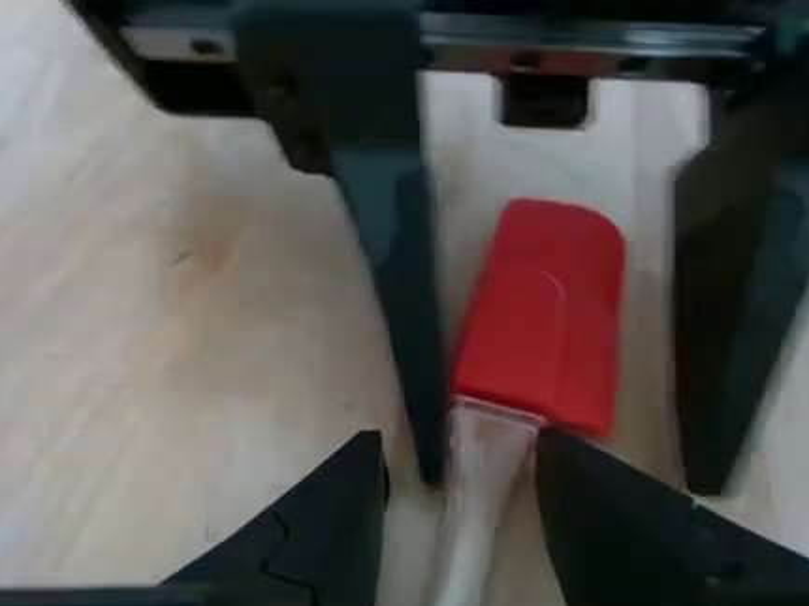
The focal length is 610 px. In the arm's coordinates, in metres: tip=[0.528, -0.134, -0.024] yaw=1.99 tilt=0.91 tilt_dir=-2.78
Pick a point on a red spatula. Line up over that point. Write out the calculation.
Red spatula: pixel (537, 350)
Spot straight below the gripper: (450, 451)
Gap right in the picture ≈ 0.017 m
Gap up in the picture ≈ 0.019 m
Picture right, in the arm's axes = (cos(yaw), sin(yaw)) = (cos(1.99), sin(1.99)) = (-0.407, 0.913)
Picture up, in the arm's axes = (-sin(yaw), cos(yaw)) = (-0.913, -0.407)
Move = gap right · picture right + gap up · picture up = 0.017 · (-0.407, 0.913) + 0.019 · (-0.913, -0.407) = (-0.024, 0.008) m
Target = tip + move = (0.528, -0.134) + (-0.024, 0.008) = (0.504, -0.126) m
Length of the move = √((-0.024)² + 0.008²) = 0.025 m
Lined up before the move (within 0.02 m)? 0.025 ≥ 0.02, so no
